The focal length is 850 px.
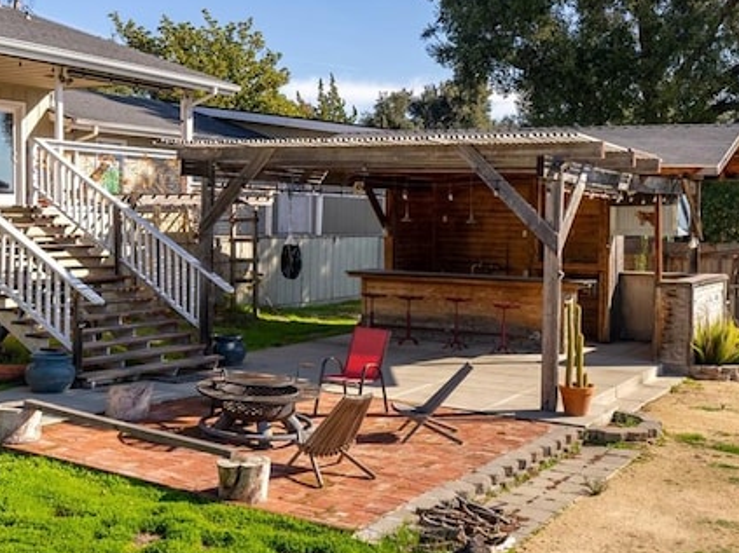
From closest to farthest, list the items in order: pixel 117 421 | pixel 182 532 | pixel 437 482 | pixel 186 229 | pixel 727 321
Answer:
pixel 182 532 < pixel 437 482 < pixel 117 421 < pixel 727 321 < pixel 186 229

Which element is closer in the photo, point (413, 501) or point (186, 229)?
point (413, 501)

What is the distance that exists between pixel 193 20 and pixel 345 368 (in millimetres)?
29081

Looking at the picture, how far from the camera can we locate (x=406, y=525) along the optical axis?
5.31m

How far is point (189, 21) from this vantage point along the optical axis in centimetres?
3435

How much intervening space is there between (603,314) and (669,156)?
2900 millimetres

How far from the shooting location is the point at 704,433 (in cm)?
857

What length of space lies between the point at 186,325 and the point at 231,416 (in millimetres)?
5816

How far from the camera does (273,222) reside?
19.1m

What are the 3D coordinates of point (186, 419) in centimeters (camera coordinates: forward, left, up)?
(802, 170, -133)

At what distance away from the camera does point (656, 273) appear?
503 inches

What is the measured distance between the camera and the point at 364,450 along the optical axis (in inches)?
283

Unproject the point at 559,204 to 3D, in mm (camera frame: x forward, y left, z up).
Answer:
(8817, -2011, 756)

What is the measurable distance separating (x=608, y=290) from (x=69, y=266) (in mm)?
8260

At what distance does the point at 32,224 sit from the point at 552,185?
7.34 meters

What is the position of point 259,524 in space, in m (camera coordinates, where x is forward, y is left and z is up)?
(5.35, 0.68, -1.53)

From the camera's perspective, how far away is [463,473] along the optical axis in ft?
21.4

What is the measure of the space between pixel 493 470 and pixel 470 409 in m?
2.29

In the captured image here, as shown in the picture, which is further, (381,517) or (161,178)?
(161,178)

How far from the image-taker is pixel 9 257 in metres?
10.2

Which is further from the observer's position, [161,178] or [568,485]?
[161,178]

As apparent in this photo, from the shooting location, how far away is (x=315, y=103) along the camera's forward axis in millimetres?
43528

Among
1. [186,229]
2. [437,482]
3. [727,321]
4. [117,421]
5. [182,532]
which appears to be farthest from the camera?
[186,229]
